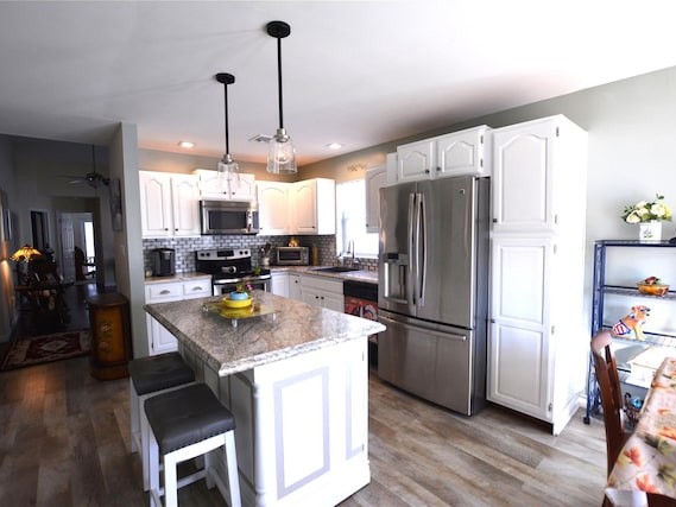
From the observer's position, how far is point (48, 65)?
2.16 metres

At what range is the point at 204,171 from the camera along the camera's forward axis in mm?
4284

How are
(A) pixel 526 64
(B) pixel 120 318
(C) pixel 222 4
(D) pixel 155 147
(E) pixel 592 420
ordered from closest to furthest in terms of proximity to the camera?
(C) pixel 222 4, (A) pixel 526 64, (E) pixel 592 420, (B) pixel 120 318, (D) pixel 155 147

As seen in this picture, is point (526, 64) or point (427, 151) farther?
point (427, 151)

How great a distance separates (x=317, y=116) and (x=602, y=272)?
8.41 feet

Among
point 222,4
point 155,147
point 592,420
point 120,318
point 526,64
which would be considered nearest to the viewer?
point 222,4

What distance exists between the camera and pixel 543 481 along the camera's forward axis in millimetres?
1992

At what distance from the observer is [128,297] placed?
11.6 feet

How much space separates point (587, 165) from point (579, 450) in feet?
6.49

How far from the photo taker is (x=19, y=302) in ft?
21.9

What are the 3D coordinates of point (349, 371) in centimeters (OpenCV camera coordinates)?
(6, 63, 190)

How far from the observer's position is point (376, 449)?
2318 millimetres

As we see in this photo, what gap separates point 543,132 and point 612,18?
70 cm

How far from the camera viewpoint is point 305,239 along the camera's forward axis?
5.45 meters

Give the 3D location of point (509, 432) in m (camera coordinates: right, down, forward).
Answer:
(1.20, 1.26, 2.49)

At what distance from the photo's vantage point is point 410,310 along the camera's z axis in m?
2.95

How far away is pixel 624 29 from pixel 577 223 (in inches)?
48.8

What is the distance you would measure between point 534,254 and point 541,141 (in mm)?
755

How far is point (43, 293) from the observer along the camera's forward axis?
214 inches

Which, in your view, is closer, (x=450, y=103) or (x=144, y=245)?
(x=450, y=103)

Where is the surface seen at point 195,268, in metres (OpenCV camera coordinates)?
(-1.85, 0.20, 4.65)

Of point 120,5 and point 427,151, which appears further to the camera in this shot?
point 427,151

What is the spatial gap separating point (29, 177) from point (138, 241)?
5.38 m
